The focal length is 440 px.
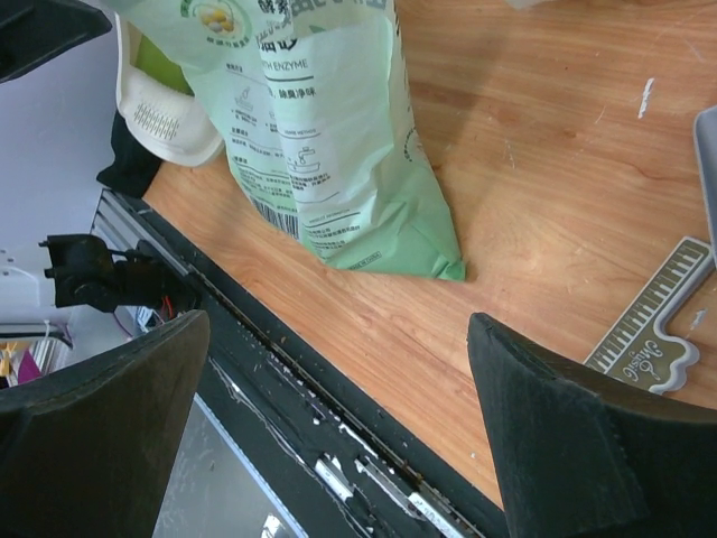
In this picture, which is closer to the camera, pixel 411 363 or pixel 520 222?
pixel 520 222

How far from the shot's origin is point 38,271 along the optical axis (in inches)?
19.13

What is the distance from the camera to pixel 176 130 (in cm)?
47.4

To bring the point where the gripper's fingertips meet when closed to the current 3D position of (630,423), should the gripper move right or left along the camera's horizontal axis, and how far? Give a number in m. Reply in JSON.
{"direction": "right", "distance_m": 0.046}

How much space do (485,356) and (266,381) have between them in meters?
0.389

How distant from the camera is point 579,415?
0.252ft

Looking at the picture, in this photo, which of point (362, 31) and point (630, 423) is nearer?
point (630, 423)

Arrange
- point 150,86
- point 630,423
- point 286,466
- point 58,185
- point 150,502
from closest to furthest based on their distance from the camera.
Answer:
point 630,423
point 150,502
point 286,466
point 150,86
point 58,185

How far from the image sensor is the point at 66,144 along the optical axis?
744 mm

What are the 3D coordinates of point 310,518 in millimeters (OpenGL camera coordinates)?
(-43, -243, -417)

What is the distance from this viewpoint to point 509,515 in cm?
11.1

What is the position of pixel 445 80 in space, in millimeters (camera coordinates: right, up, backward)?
(78, 161, -376)

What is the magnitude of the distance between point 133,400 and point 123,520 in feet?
0.085

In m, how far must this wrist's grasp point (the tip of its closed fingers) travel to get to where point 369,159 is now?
0.157

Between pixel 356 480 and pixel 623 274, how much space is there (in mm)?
278

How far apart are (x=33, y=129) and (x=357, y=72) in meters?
0.721

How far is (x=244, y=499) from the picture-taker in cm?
47.8

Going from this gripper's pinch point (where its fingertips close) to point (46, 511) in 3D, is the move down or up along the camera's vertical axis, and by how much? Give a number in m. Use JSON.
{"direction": "down", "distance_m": 0.022}

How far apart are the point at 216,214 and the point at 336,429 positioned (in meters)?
0.320

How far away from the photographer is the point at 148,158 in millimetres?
663

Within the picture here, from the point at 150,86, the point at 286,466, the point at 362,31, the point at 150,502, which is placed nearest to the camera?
the point at 150,502

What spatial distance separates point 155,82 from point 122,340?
405 millimetres

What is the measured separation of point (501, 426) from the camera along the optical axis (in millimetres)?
117

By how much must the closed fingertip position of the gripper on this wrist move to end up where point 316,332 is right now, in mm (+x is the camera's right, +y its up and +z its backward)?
(-33, -47, -290)

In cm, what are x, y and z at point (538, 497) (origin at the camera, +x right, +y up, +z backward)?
(4.0, -5.0, -9.4)

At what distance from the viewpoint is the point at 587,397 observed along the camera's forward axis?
77 millimetres

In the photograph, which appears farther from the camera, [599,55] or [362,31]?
[599,55]
